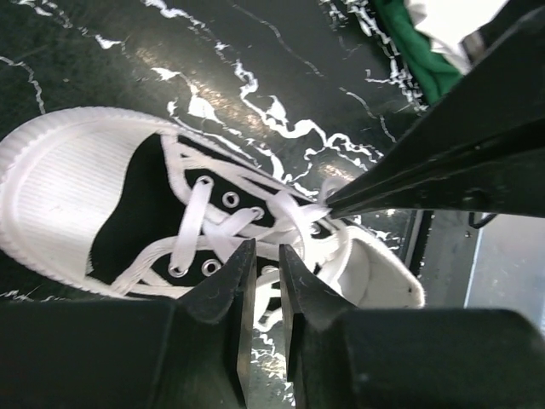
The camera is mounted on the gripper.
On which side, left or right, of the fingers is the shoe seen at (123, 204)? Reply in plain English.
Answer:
Left, no doubt.
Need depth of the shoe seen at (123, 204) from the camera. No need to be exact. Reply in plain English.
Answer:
The depth is 6 inches.
